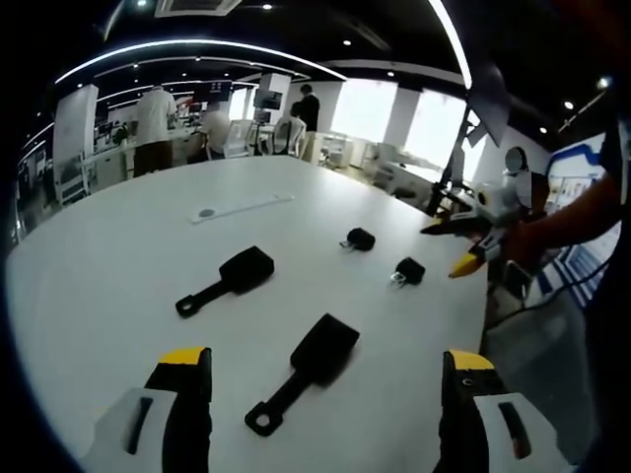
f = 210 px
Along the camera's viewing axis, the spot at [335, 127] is 455cm out.
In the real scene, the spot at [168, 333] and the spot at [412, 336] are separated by 33cm, point to point.
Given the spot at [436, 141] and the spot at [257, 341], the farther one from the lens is the spot at [436, 141].
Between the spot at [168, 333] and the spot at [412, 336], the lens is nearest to the spot at [168, 333].
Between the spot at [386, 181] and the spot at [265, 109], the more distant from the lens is the spot at [265, 109].
